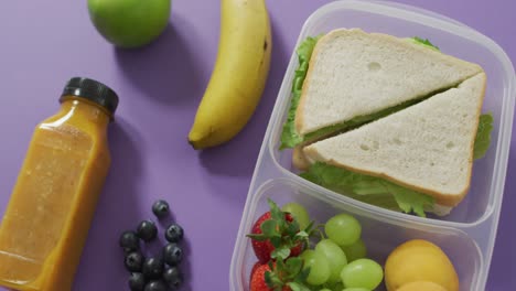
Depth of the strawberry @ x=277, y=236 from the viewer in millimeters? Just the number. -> 523
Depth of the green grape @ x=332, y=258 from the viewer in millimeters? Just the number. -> 552
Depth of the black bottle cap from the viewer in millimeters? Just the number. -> 581
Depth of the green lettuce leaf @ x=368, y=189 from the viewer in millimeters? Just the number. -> 582
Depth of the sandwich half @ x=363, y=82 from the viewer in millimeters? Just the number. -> 590
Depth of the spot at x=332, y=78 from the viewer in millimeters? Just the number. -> 591
